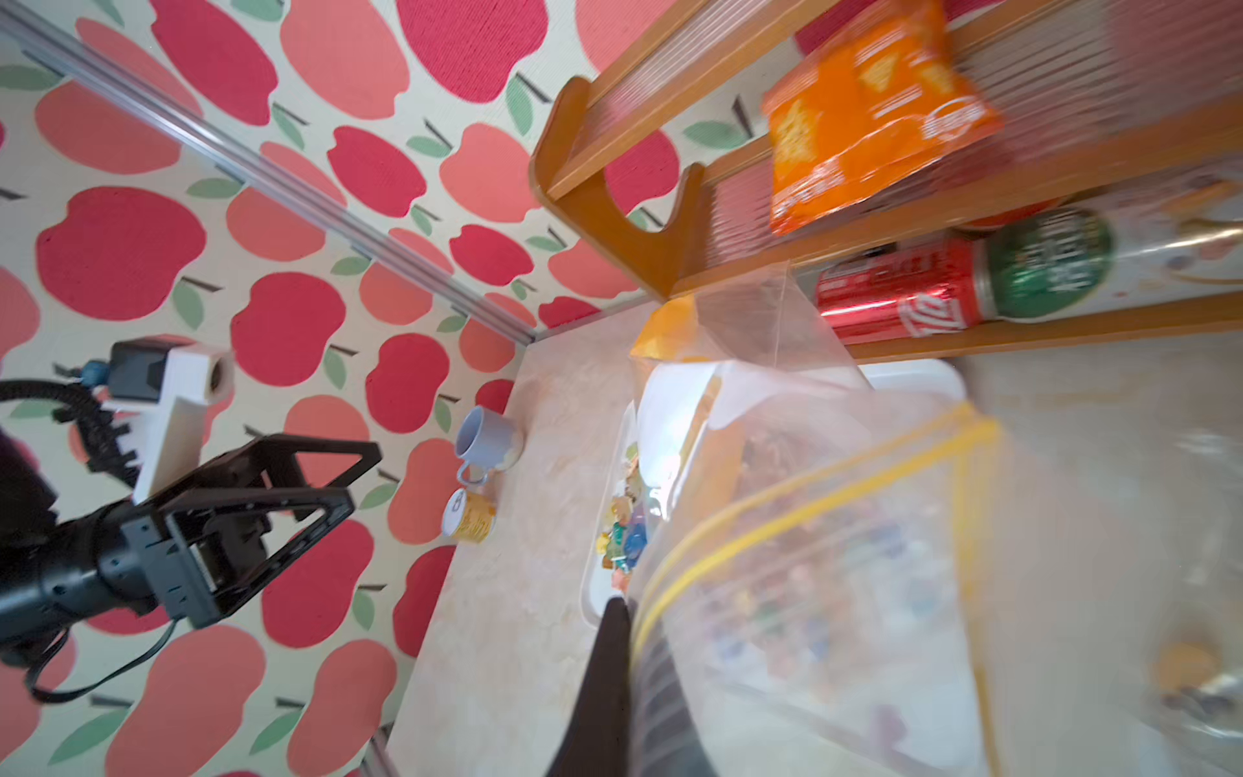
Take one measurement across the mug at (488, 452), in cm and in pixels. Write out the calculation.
Actual span: about 11.1 cm
Endpoints: (457, 437), (511, 464)
Span in the image = sqrt((511 - 457)^2 + (464 - 437)^2) = 60 px
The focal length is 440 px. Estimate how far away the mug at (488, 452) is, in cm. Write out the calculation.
Distance = focal length * actual span / span in the image = 440 * 11.1 / 60 = 81.4 cm
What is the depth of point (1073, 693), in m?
0.237
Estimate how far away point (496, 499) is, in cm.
78.3
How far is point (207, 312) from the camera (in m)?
0.660
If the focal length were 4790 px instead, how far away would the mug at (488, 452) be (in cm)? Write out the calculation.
Distance = focal length * actual span / span in the image = 4790 * 11.1 / 60 = 886.1 cm
